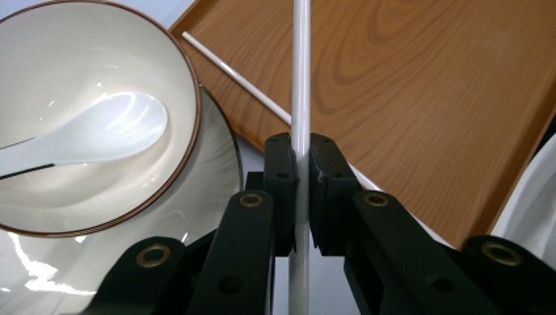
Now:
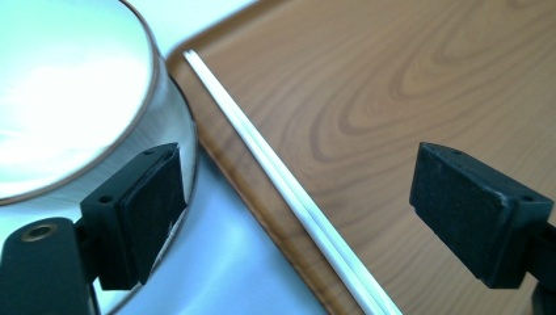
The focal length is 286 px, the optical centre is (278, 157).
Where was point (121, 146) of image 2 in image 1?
[194, 146]
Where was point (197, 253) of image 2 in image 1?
hidden
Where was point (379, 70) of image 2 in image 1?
[356, 18]
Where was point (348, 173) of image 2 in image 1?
[350, 118]
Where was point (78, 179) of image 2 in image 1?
[173, 181]
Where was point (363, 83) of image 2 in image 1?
[345, 34]
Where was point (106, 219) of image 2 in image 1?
on the gripper
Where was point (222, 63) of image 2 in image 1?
[214, 40]
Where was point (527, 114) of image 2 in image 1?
[478, 35]
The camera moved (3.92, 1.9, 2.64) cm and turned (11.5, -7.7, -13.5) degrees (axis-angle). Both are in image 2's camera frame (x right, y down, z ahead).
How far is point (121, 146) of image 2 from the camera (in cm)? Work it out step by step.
Same point in image 1: (194, 146)
Lens distortion: small
Without the rotation = (194, 146) rotated by (-11.5, 7.7, 13.5) degrees = (232, 188)
Disparity in x = 232 - 121 = 111 px
Pixels from centre = 232 - 278 = -46 px
Depth = (focal length * move right - pixels from centre * move ahead) / disparity = (286 * 3.92 - (-46) * 2.64) / 111 = (1121.12 - (-121.44)) / 111 = 1242.56 / 111 = 11.2 cm
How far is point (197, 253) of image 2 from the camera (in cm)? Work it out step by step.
Same point in image 1: hidden, so can't triangulate
Depth by eye ≈ 16.4 cm
